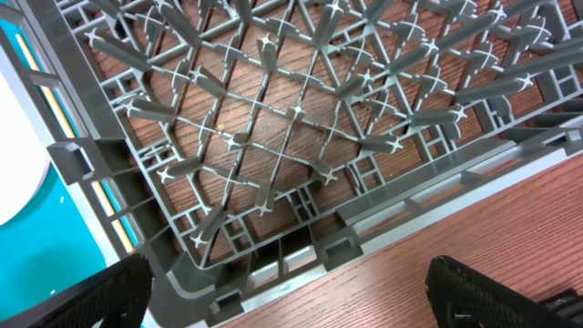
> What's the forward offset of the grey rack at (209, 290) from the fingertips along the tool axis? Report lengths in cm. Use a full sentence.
The forward distance from the fingertips along the gripper's pointing direction to the grey rack at (209, 290) is 10.9 cm.
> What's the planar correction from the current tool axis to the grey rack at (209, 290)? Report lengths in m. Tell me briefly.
Shift 0.067 m left and 0.129 m down.
